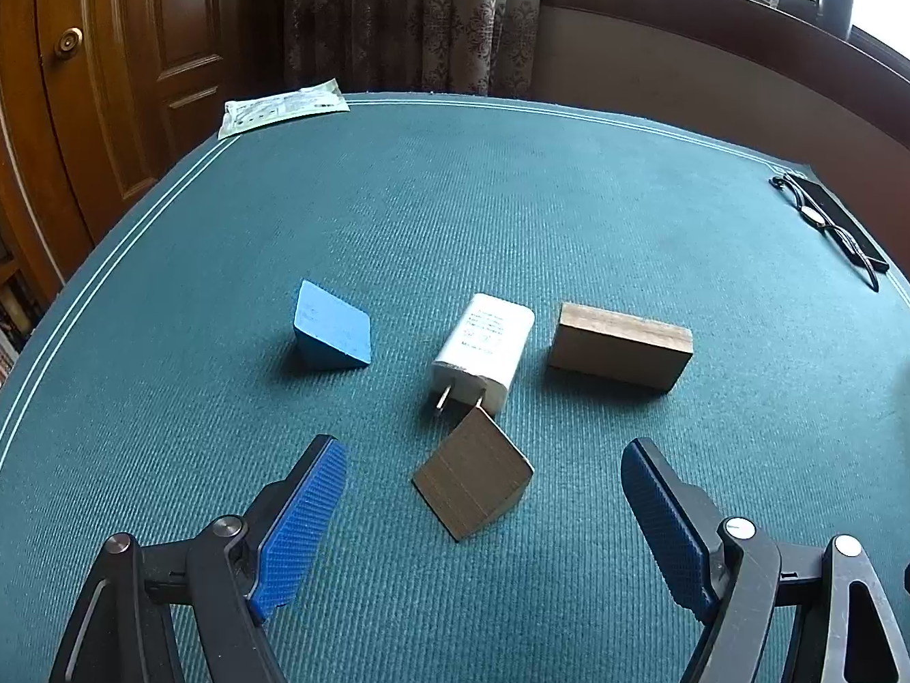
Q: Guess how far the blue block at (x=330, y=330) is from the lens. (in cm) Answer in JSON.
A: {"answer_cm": 16.6}
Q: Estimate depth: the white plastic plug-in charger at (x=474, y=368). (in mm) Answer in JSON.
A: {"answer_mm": 151}
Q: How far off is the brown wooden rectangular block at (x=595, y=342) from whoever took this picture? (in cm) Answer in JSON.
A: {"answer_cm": 16.6}
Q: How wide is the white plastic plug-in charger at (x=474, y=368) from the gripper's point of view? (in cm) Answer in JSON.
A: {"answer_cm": 2.9}
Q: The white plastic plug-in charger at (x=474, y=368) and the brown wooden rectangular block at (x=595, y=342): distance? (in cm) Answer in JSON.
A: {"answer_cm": 5.2}
